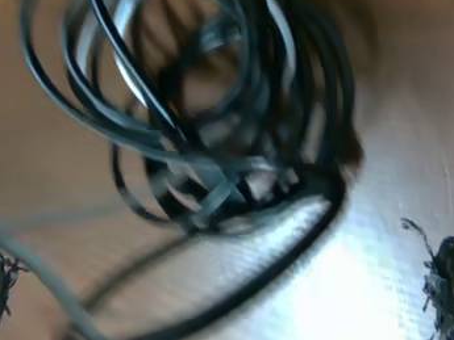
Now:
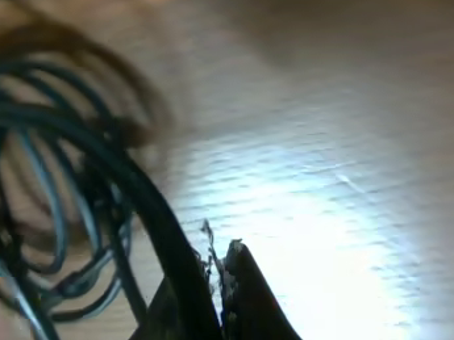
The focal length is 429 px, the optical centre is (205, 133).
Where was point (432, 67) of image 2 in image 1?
out of view
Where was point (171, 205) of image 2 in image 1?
[417, 214]
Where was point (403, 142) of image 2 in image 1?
out of view
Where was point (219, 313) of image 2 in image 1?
on the gripper
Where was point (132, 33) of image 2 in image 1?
out of view
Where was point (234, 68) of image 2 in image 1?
out of view
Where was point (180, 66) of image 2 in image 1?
out of view
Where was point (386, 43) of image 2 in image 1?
out of view
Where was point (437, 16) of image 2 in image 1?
out of view
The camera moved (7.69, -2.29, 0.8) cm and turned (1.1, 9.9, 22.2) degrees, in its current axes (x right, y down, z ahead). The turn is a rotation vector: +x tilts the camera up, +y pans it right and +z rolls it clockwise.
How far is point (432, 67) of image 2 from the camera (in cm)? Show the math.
In image 1: out of view, so can't triangulate
Depth by eye ~ 13.9 cm
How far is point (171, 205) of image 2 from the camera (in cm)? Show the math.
In image 1: (417, 214)
Lens distortion: small
Without the rotation = (417, 214) rotated by (-1.1, -9.9, -22.2) degrees = (348, 150)
Parallax in x = 348 - 171 = 177 px
Pixels from centre = 348 - 205 = 143 px
Depth = (focal length * move right - pixels from centre * move ahead) / parallax = (429 * 7.69 - 143 * 0.8) / 177 = (3299.01 - 114.4) / 177 = 3184.61 / 177 = 18.0 cm
